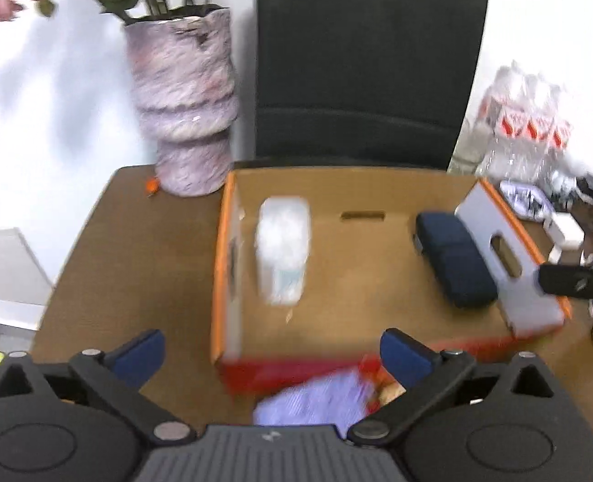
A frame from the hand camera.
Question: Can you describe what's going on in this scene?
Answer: A black gripper reaches over a brown table, where an open box holds a whitish translucent container and a dark oblong case. A textured vase stands at the back left, and clear plastic bottles with red and white labels are at the back right. Something purple and blurry lies in front of the box, close to the gripper.

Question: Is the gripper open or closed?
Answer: It's open.

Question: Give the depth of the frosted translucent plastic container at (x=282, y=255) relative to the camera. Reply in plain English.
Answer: Looks like 28.9 centimeters.

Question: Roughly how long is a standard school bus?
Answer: About 10 to 14 metres

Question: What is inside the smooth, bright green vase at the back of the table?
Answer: The vase is actually a mottled grey-pink with a rough-looking surface, and it holds a plant with green stems.

